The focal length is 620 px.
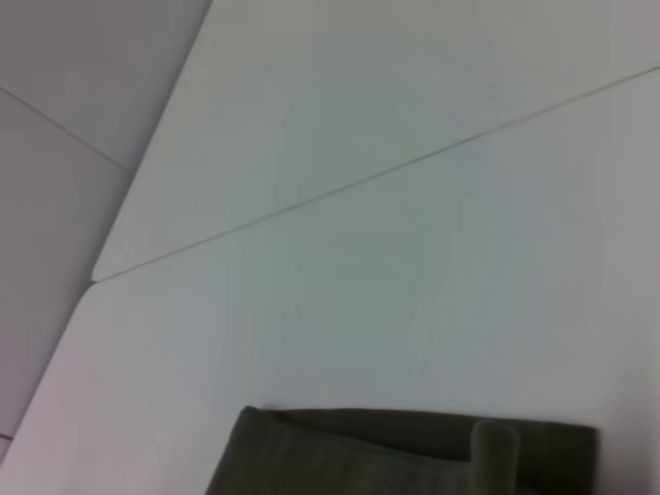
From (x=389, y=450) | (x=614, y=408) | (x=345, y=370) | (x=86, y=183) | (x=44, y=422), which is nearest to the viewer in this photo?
(x=614, y=408)

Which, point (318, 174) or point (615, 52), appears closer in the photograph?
point (615, 52)

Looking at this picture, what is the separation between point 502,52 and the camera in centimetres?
42.8

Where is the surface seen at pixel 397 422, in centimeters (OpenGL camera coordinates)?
(3.2, -9.1, -32.7)

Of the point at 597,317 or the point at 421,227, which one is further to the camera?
the point at 421,227

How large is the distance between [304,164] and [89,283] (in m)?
0.440

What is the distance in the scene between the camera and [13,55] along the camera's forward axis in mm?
844

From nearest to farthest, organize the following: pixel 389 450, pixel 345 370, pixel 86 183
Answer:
pixel 389 450, pixel 345 370, pixel 86 183

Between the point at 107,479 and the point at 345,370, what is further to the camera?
the point at 107,479

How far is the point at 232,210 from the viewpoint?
2.049 feet

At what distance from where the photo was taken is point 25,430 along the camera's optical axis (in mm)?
721

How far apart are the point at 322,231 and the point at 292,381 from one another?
12.3 centimetres

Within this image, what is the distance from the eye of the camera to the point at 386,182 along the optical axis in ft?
1.482

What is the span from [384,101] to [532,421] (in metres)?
0.310

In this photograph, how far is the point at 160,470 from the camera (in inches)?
18.84

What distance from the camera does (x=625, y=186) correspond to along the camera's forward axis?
11.94 inches

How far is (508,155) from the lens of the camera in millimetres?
372

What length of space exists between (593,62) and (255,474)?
0.313 metres

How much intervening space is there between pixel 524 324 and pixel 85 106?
78.9 centimetres

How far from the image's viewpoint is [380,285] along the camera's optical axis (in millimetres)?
398

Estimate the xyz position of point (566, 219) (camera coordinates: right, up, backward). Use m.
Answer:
(0.116, 0.015, -0.318)

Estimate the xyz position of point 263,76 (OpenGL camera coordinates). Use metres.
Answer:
(-0.087, 0.205, -0.748)

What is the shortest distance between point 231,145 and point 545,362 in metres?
0.510
